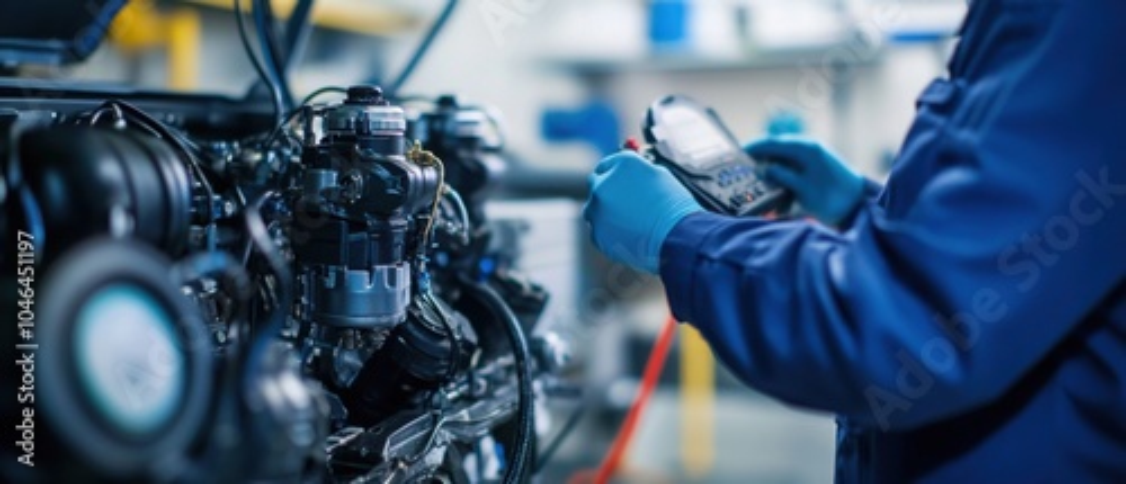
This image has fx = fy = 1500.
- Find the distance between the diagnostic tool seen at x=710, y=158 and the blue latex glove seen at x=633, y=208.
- About 0.20 meters
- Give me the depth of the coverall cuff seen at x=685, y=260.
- About 1.27 meters
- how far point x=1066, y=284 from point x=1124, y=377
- About 0.13 meters
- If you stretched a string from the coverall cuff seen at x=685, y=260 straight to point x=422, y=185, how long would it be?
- About 0.24 meters
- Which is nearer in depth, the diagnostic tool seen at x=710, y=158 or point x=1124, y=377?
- Point x=1124, y=377
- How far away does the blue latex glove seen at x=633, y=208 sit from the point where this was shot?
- About 1.39 meters
